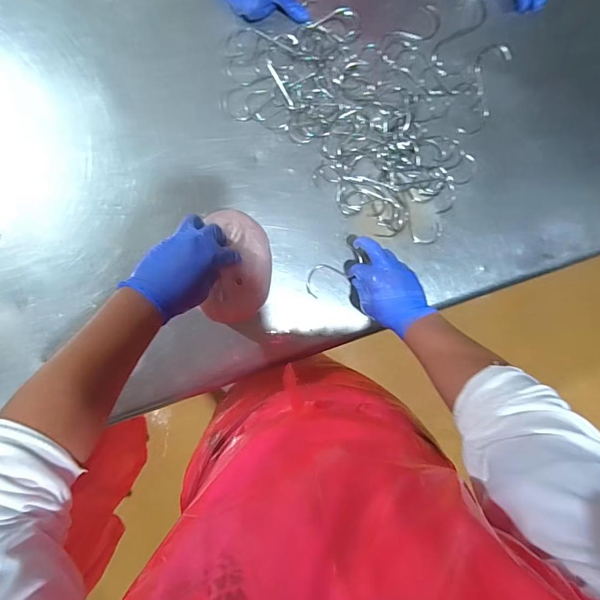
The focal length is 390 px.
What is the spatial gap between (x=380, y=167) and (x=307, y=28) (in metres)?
0.25

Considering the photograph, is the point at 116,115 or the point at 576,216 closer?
the point at 116,115

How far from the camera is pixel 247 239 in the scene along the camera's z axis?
1.813 feet

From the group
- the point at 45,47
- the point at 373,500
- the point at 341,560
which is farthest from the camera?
the point at 45,47

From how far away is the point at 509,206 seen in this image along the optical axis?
72.8cm

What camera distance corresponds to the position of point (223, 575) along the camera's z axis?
21.2cm

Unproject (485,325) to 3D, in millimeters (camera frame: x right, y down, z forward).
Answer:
(761, 115, 1650)

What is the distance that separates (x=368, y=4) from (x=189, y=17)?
0.969 ft

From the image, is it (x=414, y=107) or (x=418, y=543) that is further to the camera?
(x=414, y=107)

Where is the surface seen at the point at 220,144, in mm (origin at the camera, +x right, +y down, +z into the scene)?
(-132, -247, 651)

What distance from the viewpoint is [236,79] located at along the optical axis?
65.7 cm

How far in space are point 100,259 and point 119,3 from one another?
15.68 inches

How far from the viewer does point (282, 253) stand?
0.66 m

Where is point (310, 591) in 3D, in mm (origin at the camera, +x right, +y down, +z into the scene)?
(5, 160, 199)

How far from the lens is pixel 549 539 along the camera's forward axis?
9.90 inches

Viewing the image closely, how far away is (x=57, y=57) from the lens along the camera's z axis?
62.0 cm

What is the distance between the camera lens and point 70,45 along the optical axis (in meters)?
0.62

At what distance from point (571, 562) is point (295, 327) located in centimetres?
48.3

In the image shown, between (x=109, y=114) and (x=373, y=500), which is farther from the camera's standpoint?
(x=109, y=114)

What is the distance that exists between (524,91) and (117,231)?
28.59 inches

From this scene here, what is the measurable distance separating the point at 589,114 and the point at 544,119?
9.0cm

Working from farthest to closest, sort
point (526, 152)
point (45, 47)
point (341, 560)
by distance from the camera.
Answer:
point (526, 152)
point (45, 47)
point (341, 560)

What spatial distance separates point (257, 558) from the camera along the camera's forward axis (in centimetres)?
22.5
